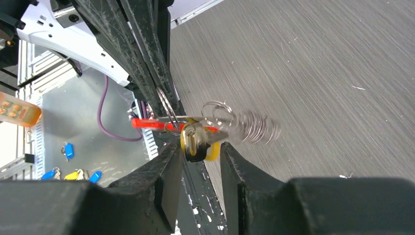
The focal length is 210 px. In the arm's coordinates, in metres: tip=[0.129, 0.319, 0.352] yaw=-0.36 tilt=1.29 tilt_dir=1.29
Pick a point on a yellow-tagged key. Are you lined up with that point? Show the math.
Yellow-tagged key: pixel (197, 142)
Where the gripper would land if lowered straight down: (200, 145)
Error right in the image ≈ 0.002 m
Error up in the image ≈ -0.002 m
Image right, in the arm's axes = (cos(yaw), sin(yaw)) = (cos(-0.36), sin(-0.36)) = (0.936, -0.352)
Image up, in the arm's axes = (-sin(yaw), cos(yaw)) = (0.352, 0.936)
Move = error right × image right + error up × image up = 0.002 × (0.936, -0.352) + (-0.002) × (0.352, 0.936) = (0.001, -0.003) m
Target = tip + move = (0.129, 0.319) + (0.001, -0.003) = (0.130, 0.316) m
Length of the move = √(0.001² + (-0.003)²) = 0.003 m
Lined up (within 0.02 m)? 0.003 < 0.02, so yes
